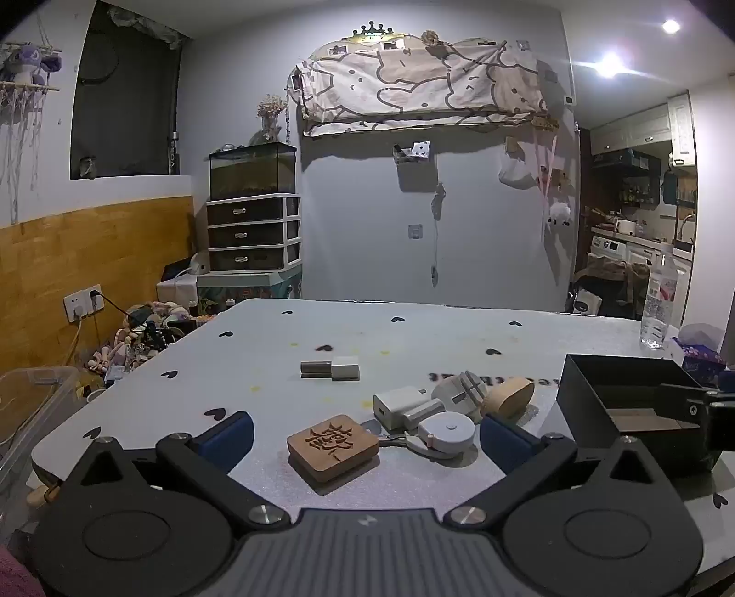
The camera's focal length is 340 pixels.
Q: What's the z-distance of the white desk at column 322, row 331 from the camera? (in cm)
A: 64.9 centimetres
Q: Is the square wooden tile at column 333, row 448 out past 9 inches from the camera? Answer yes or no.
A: yes
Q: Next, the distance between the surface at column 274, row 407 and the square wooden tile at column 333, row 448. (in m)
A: 0.128 metres
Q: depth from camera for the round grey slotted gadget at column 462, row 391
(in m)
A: 0.385 metres
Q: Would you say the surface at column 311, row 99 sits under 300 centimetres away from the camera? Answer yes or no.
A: yes
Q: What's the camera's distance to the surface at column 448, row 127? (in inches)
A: 42.8 inches
